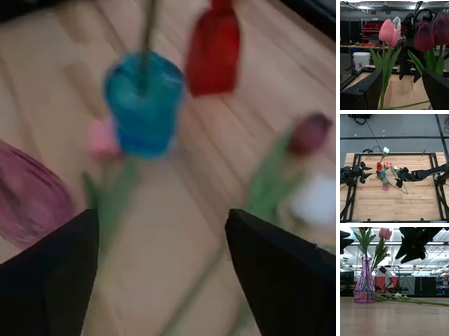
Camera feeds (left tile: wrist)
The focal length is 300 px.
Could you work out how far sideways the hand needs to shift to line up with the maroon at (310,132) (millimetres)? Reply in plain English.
To line the gripper up with the maroon at (310,132), it needs to move 147 millimetres to the right.
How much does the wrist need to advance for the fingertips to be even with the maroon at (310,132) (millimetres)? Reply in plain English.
Only counting the approach direction, the maroon at (310,132) is forward of the fingertip plane by 175 millimetres.
